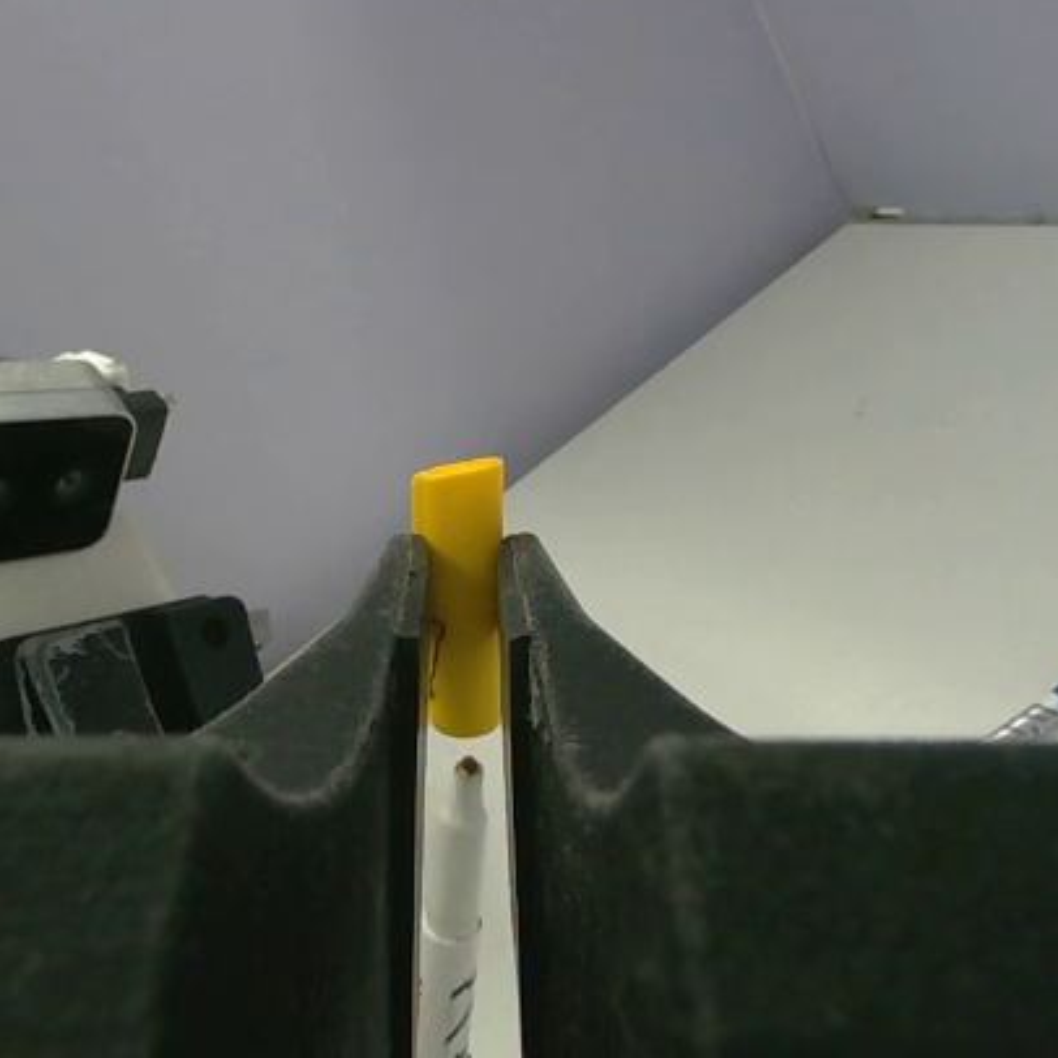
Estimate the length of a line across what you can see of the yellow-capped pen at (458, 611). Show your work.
Actual size: about 4.0 cm
Endpoints: (458, 465), (458, 736)
Size in pixels = 736 - 465 = 271 px
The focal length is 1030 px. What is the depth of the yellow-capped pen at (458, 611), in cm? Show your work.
Depth = focal length * actual size / size in pixels = 1030 * 4.0 / 271 = 15.2 cm
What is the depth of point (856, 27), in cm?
78.9
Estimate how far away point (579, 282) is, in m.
0.843
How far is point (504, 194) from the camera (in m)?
0.805
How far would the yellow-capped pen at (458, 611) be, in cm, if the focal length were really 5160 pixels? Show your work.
Depth = focal length * actual size / size in pixels = 5160 * 4.0 / 271 = 76.2 cm
